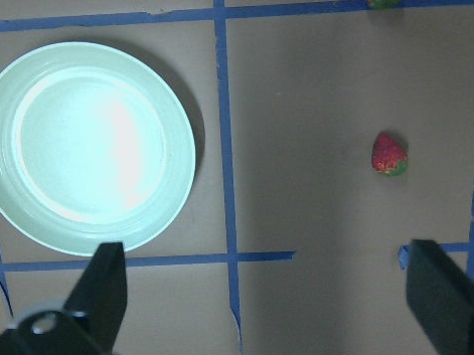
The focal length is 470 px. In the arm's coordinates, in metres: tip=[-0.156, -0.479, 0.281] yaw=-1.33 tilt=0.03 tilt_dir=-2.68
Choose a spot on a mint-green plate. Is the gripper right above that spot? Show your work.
Mint-green plate: at (86, 138)
Going straight down, the gripper lands at: (249, 113)
Error right in the image ≈ -0.151 m
Error up in the image ≈ -0.021 m
Image right, in the arm's axes = (cos(yaw), sin(yaw)) = (cos(-1.33), sin(-1.33)) = (0.238, -0.971)
Image up, in the arm's axes = (-sin(yaw), cos(yaw)) = (0.971, 0.238)
Move = error right · image right + error up · image up = -0.151 · (0.238, -0.971) + (-0.021) · (0.971, 0.238) = (-0.056, 0.142) m
Goal = tip + move = (-0.156, -0.479) + (-0.056, 0.142) = (-0.212, -0.337) m
Length of the move = √((-0.056)² + 0.142²) = 0.153 m
Lined up (within 0.02 m)? 0.153 ≥ 0.02, so no
